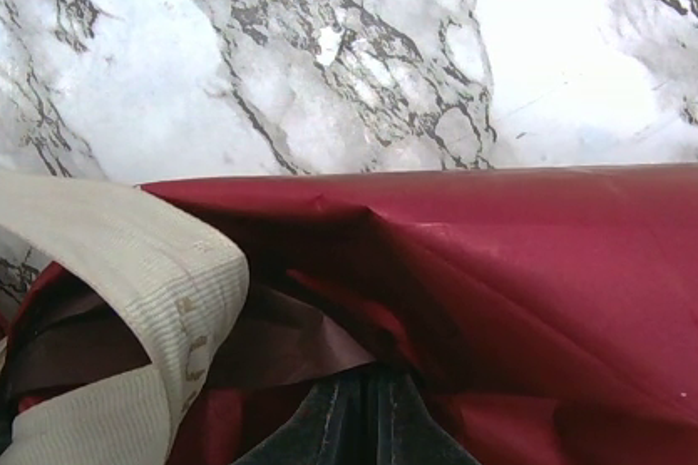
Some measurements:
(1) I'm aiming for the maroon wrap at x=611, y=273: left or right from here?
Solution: right
